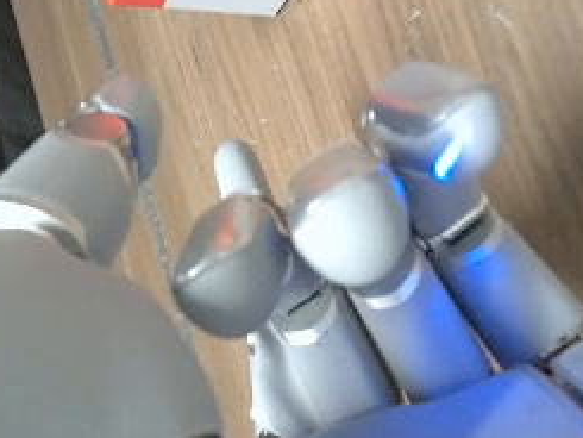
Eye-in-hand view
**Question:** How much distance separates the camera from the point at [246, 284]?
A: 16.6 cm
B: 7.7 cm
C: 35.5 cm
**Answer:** B

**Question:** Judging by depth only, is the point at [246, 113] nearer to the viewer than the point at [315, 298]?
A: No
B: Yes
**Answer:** A

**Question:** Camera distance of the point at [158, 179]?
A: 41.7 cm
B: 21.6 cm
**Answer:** A

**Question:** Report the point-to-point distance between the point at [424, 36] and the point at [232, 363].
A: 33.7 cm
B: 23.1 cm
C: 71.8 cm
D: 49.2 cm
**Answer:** B

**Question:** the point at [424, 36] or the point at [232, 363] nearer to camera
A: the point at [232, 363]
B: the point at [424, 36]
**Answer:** B

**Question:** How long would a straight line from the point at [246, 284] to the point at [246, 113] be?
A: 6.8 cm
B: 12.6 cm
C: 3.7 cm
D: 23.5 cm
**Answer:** D

